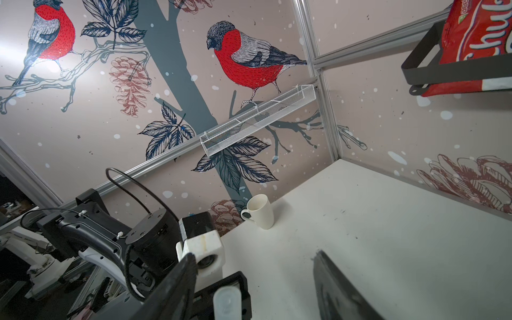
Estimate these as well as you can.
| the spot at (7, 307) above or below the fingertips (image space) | below |
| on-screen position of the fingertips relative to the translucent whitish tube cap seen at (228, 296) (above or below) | above |
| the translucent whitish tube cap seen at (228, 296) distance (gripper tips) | 2.8 centimeters |
